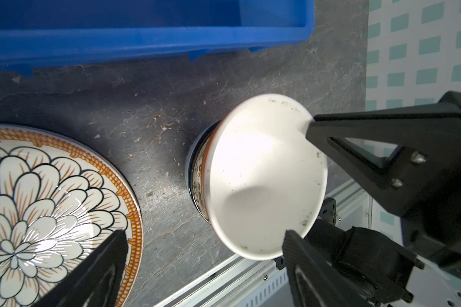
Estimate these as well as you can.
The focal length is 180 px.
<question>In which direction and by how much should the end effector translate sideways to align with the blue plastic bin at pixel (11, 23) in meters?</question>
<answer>Left: 0.154m</answer>
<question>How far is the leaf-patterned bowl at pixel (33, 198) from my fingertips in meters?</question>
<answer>Approximately 0.161m</answer>
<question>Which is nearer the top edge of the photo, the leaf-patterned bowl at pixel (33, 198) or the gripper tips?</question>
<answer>The leaf-patterned bowl at pixel (33, 198)</answer>
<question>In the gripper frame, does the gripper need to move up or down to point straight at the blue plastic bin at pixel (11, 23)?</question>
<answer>Up</answer>
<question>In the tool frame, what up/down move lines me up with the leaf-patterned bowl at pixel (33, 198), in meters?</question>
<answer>Down: 0.030m</answer>
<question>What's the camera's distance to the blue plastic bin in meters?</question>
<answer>Approximately 0.150m</answer>
